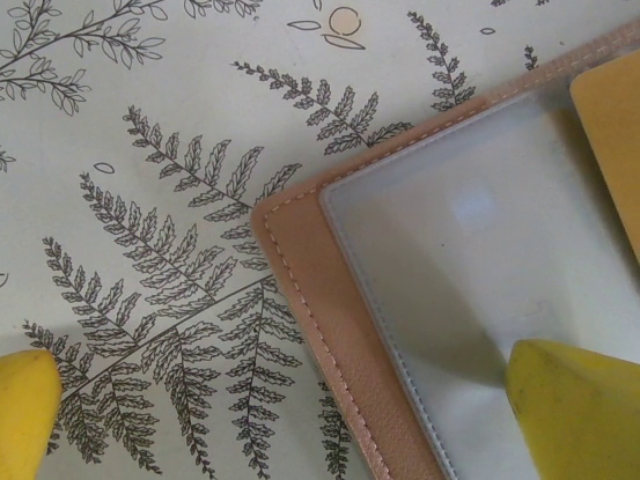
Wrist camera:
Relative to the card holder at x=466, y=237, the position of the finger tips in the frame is lower.
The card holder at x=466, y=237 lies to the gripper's right.
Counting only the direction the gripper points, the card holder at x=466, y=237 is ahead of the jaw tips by 0.02 m.
